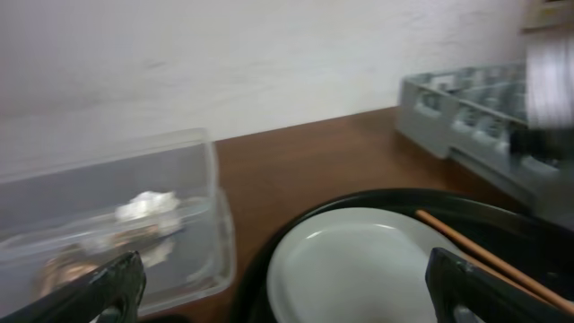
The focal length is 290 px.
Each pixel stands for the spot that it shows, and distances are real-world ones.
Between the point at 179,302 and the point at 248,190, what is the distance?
199mm

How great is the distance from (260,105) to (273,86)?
0.159 feet

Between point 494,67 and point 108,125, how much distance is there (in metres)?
0.77

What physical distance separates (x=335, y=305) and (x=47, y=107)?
1.870 ft

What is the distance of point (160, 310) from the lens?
10.84 inches

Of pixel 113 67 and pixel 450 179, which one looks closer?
pixel 450 179

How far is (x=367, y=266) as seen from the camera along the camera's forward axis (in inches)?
11.82

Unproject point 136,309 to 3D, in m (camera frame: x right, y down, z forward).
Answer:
(-0.048, 0.047, 0.092)

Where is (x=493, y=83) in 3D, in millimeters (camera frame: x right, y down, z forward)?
(412, -157, 577)

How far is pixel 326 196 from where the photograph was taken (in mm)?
423

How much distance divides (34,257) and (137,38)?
14.38 inches

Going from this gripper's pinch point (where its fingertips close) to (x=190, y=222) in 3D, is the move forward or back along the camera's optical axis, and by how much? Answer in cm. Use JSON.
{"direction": "forward", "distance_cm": 20.1}

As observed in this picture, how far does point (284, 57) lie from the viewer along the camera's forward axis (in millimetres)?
590

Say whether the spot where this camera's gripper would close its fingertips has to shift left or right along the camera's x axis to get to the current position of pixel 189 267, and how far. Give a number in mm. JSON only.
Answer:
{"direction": "left", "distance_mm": 103}

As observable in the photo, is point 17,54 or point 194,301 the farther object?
point 17,54

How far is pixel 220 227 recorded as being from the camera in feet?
1.21

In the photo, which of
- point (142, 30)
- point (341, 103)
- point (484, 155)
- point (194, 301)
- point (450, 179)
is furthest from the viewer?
point (341, 103)

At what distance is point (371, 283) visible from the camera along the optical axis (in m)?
0.28

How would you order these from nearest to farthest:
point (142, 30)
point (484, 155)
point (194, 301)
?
point (194, 301) → point (484, 155) → point (142, 30)

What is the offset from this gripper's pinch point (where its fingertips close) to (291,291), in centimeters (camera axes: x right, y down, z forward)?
(0.4, 9.0, 18.4)

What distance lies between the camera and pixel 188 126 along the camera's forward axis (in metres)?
0.59

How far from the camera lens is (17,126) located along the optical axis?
504 mm

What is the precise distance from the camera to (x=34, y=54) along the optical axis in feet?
1.53

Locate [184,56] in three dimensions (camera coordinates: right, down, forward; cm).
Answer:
(-19.0, -19.5, 53.4)

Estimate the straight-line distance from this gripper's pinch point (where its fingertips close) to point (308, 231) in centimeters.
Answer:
24.1

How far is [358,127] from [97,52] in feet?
1.67

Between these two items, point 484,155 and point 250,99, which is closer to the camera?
point 484,155
